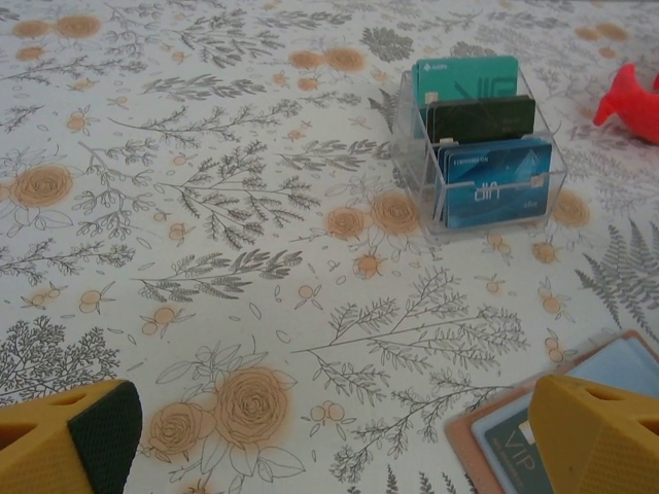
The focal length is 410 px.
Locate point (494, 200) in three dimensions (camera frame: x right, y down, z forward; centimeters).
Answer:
(12.5, -3.5, 29.9)

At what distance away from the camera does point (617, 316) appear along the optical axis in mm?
286

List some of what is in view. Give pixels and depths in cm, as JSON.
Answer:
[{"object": "credit cards", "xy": [512, 450], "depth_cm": 22.2}]

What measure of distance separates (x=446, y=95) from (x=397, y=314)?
170 mm

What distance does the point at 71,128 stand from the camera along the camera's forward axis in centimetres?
32.4

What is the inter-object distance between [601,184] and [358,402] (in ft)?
0.963

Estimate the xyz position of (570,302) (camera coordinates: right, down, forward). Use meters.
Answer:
(0.176, 0.039, 0.288)

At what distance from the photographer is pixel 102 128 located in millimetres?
328

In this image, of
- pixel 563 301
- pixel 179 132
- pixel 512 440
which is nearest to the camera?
pixel 512 440

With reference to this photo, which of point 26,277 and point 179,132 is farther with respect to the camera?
point 179,132

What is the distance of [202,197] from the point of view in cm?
30.2

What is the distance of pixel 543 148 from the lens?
298 mm

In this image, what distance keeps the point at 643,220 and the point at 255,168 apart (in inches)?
12.82

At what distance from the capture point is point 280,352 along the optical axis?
24.7cm

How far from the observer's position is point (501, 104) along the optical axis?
0.982ft

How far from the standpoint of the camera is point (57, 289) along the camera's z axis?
9.96 inches

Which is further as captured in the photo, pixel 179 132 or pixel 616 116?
pixel 616 116

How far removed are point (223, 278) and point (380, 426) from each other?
13.4cm
